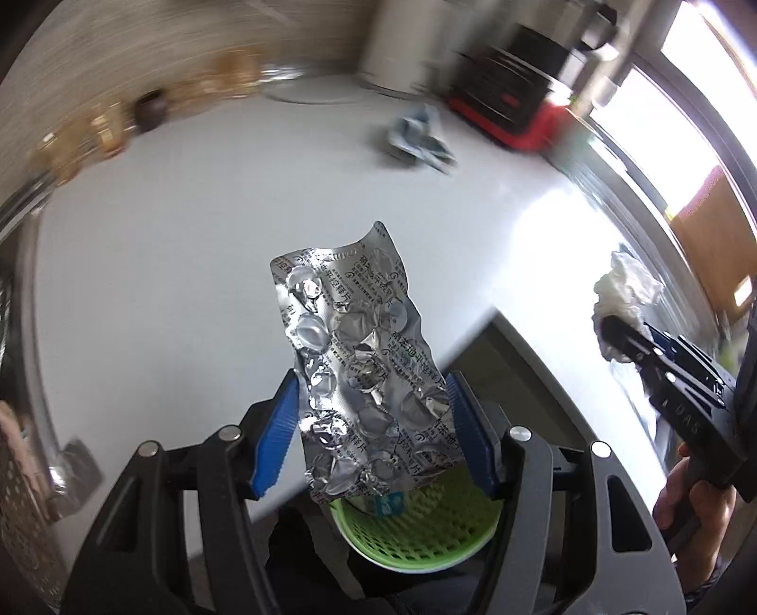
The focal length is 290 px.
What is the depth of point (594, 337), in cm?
29.6
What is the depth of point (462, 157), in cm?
40.7
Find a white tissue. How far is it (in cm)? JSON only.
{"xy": [619, 289], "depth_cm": 15.1}
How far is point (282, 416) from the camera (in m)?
0.088
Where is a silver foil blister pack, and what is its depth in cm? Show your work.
Location: (377, 428)
Edges: (299, 378), (428, 347)
Size in pixels = √((428 − 299)² + (378 − 347)²) = 133 px
Real size ≈ 5.4 cm
Depth = focal length × real size / size in pixels = 290 × 5.4 / 133 = 11.8 cm
